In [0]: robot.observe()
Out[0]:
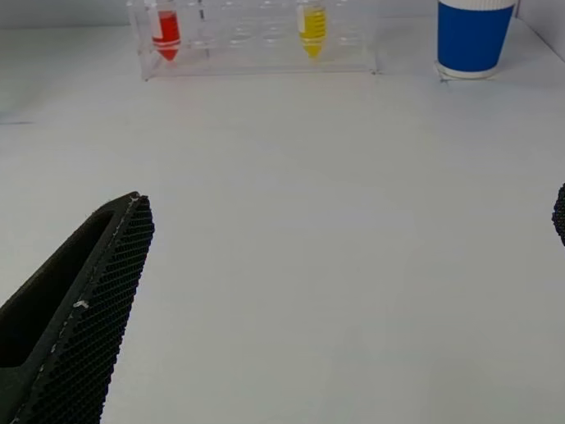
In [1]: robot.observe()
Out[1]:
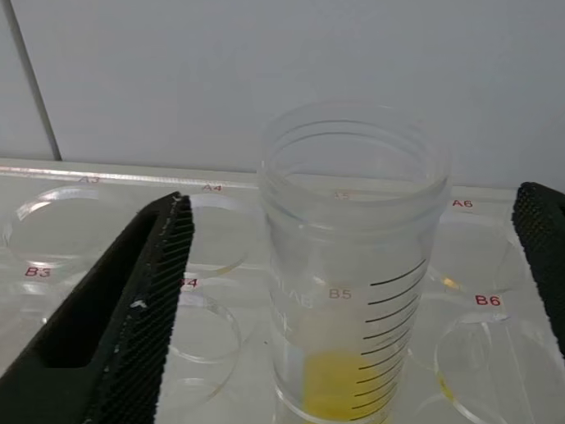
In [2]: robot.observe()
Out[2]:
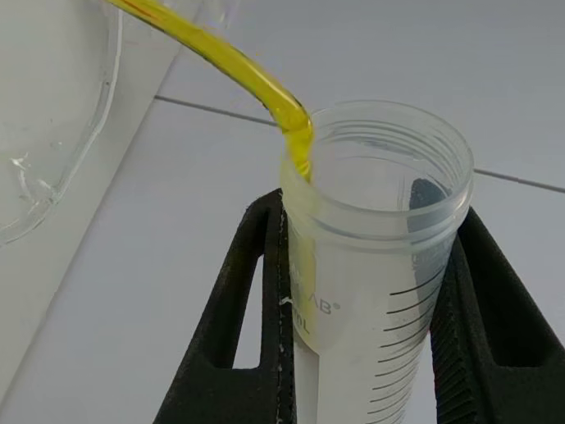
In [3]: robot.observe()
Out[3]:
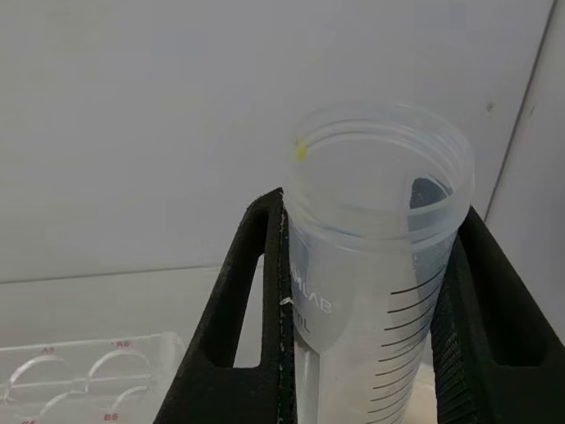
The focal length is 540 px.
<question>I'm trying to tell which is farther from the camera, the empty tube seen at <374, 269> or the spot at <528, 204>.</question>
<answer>The spot at <528, 204> is deeper.</answer>
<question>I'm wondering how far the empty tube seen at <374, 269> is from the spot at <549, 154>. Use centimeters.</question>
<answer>Somewhere around 18.9 centimetres.</answer>
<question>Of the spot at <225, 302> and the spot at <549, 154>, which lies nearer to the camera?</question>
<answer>The closer one is the spot at <225, 302>.</answer>
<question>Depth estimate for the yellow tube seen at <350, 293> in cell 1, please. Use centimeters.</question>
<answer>Maybe 8.5 centimetres.</answer>
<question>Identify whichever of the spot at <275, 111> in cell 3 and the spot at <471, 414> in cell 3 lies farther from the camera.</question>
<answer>The spot at <275, 111> in cell 3.</answer>
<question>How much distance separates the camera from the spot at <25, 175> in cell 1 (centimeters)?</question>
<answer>It's roughly 27.5 centimetres from the lens.</answer>
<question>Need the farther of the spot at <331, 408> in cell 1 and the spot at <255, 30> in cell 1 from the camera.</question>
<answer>The spot at <255, 30> in cell 1, by depth.</answer>
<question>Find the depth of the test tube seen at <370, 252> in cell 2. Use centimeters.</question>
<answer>The camera is 13.1 centimetres from the test tube seen at <370, 252> in cell 2.</answer>
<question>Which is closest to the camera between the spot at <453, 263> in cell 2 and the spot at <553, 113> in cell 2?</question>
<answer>The spot at <453, 263> in cell 2 is nearer.</answer>
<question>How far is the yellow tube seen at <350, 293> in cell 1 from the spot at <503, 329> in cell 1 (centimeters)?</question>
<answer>That's roughly 14.8 centimetres.</answer>
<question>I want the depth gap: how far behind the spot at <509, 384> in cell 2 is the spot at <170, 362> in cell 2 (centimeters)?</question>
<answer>The spot at <170, 362> in cell 2 is 24.6 centimetres farther back.</answer>
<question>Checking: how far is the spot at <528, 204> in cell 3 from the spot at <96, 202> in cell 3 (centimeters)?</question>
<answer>That's roughly 25.8 centimetres.</answer>
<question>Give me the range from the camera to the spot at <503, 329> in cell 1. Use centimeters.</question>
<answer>About 20.7 centimetres.</answer>
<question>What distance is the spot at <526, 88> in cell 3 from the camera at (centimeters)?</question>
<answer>The depth is 28.9 centimetres.</answer>
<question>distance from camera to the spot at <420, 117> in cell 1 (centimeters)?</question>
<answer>Estimated at 25.5 centimetres.</answer>
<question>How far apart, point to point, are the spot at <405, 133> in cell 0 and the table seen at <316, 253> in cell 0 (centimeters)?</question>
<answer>Roughly 16.5 centimetres in a straight line.</answer>
